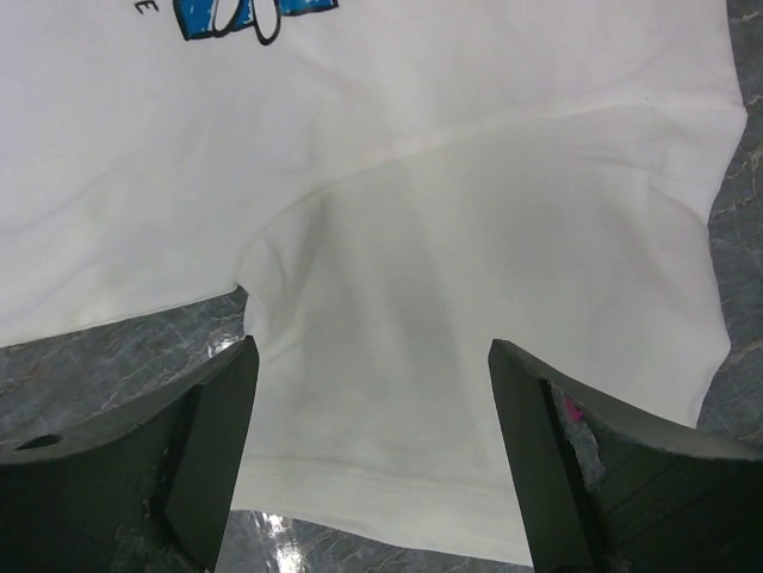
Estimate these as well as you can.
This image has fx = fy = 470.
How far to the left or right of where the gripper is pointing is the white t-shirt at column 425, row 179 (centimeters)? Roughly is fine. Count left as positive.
-2

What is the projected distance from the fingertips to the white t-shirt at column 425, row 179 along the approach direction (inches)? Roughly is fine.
3

